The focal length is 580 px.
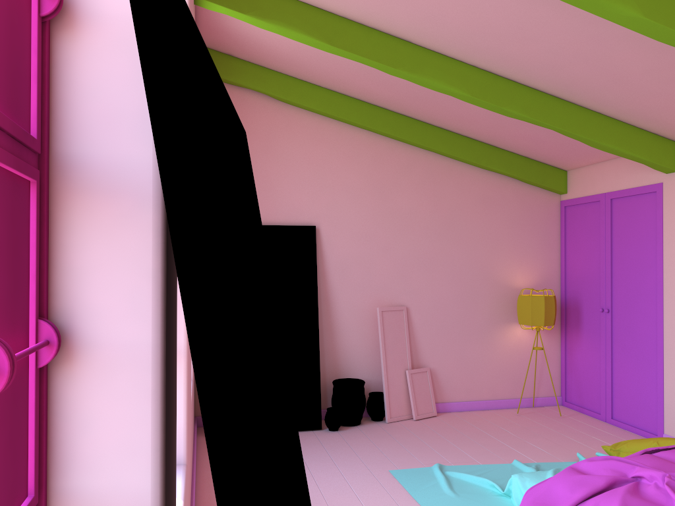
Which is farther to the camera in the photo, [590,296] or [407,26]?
[590,296]

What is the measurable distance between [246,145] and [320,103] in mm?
4848

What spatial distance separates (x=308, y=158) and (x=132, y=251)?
5700 mm

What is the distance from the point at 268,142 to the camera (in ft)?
21.5

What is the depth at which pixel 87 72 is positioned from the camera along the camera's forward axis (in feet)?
3.46

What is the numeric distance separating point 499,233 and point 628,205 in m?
1.48

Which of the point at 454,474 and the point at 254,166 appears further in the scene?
the point at 254,166

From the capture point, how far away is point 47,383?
40.6 inches

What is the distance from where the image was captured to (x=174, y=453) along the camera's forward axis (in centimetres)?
147

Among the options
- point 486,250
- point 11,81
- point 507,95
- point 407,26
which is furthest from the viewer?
point 486,250

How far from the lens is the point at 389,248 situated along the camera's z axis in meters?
6.86

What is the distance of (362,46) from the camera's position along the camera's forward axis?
4862mm

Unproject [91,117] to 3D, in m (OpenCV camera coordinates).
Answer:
(-0.44, -0.26, 1.06)

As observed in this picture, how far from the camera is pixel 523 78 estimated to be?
508cm

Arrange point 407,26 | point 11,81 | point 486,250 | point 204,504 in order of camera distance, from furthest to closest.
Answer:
1. point 486,250
2. point 407,26
3. point 204,504
4. point 11,81

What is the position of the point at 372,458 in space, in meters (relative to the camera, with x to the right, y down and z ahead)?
(0.32, 1.81, 5.31)

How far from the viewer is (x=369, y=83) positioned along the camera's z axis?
6.10m

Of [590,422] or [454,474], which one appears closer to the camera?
[454,474]

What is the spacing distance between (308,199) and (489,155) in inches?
88.7

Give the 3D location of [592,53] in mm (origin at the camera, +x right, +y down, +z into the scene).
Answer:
(1916, -1550, 4395)

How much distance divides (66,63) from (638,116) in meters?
5.34

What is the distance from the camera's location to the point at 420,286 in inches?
273

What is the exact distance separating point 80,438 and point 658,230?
6022 millimetres
